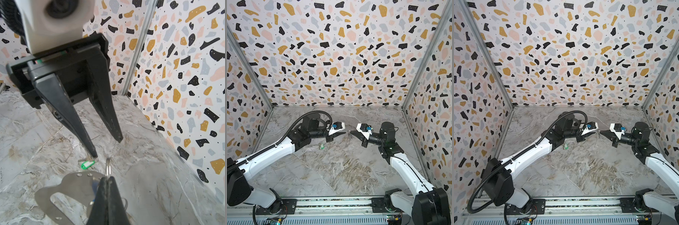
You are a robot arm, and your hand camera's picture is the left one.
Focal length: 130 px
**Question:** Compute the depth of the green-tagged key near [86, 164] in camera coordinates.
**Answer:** approx. 40.6 cm

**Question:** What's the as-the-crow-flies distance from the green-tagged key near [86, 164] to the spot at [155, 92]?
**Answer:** approx. 51.8 cm

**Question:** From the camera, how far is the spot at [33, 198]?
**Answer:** approx. 30.1 cm

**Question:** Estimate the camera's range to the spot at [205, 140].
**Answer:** approx. 50.3 cm

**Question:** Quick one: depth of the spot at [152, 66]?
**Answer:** approx. 72.6 cm

